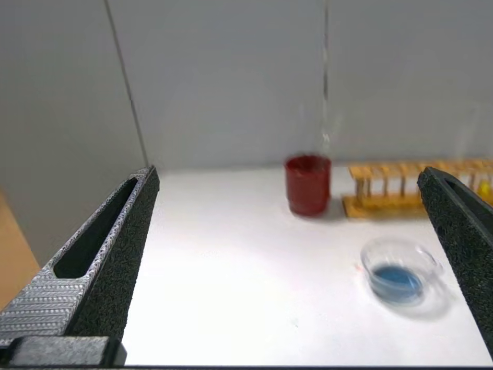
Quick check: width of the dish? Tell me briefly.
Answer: The real-world width of the dish is close to 0.097 meters.
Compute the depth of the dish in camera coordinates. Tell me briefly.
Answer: The dish lies at roughly 0.467 meters from the camera.
